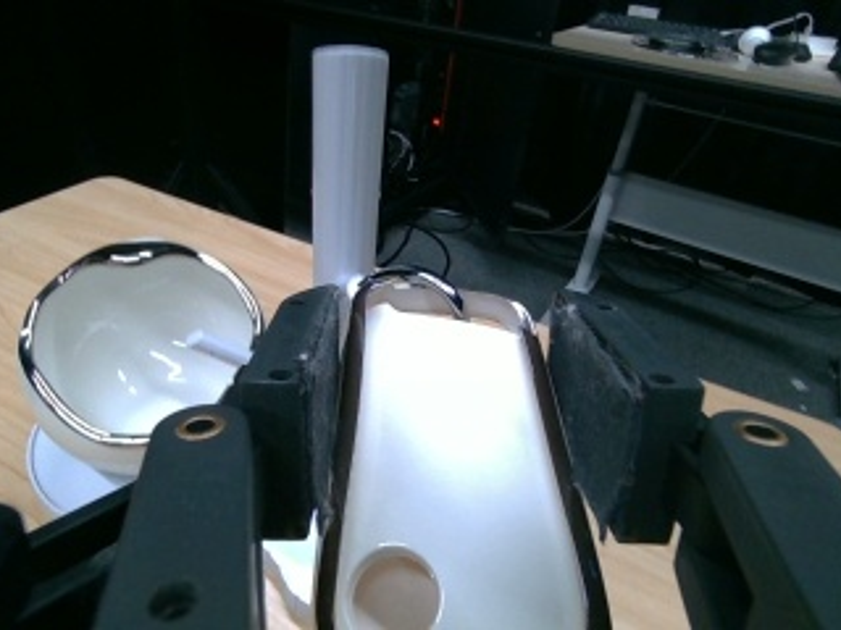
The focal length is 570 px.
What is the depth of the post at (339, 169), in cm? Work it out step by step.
Physical span ≈ 2.0 cm
Edge pixels: (311, 169), (379, 169)
Span in the image = 379 - 311 = 68 px
Depth = focal length × physical span / span in the image = 570 × 2.0 / 68 = 16.8 cm
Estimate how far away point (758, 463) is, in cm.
6.3
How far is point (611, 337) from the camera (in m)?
0.09
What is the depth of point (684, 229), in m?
1.54
